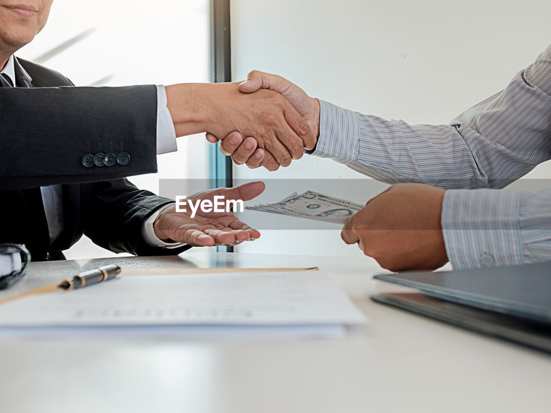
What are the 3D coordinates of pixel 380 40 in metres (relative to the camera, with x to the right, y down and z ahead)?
(0.45, -0.71, 2.04)

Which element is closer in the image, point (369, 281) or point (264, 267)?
point (369, 281)

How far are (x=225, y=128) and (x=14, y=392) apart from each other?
839mm

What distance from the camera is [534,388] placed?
29 cm

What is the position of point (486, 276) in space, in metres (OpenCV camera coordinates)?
(0.21, 0.07, 0.48)

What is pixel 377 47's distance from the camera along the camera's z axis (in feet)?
6.73

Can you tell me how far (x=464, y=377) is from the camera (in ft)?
1.00

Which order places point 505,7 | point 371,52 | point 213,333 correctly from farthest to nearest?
point 371,52 → point 505,7 → point 213,333

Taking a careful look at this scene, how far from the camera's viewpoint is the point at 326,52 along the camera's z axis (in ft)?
7.61

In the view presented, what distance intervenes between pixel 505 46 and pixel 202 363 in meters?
1.66

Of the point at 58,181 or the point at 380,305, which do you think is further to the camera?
the point at 58,181

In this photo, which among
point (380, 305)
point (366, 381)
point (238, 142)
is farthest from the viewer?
point (238, 142)

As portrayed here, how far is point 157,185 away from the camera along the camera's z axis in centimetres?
263

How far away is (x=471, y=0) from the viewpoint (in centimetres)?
170

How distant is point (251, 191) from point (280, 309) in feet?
2.28

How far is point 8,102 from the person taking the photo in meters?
0.76

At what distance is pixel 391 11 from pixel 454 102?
1.67ft

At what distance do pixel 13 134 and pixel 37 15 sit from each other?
2.30 feet

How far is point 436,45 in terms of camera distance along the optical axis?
182cm

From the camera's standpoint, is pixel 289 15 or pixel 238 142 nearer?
pixel 238 142

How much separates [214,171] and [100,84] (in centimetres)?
92

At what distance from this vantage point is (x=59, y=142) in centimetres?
76

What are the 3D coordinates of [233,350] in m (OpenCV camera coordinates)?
(-0.03, 0.11, 0.35)
